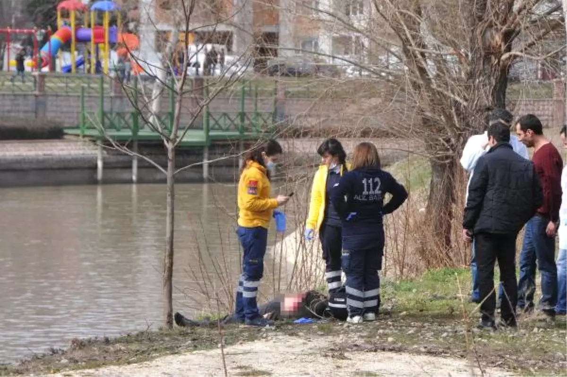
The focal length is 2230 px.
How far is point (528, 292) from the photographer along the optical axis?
60.0ft

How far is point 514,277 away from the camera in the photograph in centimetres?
1659

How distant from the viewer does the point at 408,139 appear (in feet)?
98.3

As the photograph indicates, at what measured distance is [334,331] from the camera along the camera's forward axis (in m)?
17.3

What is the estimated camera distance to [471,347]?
1475cm

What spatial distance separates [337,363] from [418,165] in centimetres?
2207

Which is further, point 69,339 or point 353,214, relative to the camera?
point 69,339

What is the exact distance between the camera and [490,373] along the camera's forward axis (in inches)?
558

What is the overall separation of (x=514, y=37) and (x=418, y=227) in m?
2.73

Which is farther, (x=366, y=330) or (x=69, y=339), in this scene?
(x=69, y=339)

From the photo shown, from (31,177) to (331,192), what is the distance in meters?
52.9

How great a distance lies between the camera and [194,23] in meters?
71.8

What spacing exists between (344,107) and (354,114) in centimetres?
28

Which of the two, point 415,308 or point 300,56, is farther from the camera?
point 300,56

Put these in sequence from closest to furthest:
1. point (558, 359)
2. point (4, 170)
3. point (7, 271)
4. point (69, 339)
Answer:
1. point (558, 359)
2. point (69, 339)
3. point (7, 271)
4. point (4, 170)

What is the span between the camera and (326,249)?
19.2 meters

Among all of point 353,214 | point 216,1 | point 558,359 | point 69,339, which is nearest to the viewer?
point 558,359

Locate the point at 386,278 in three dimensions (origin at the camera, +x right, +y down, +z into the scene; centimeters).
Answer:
(122, 106, 2648)

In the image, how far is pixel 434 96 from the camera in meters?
27.9

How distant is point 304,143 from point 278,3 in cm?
221

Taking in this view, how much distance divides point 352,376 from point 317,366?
2.21ft

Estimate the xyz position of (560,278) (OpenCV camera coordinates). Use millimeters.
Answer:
(2233, 730, 18000)

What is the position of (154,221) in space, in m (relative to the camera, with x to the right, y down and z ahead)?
(-3.11, 0.79, 53.81)
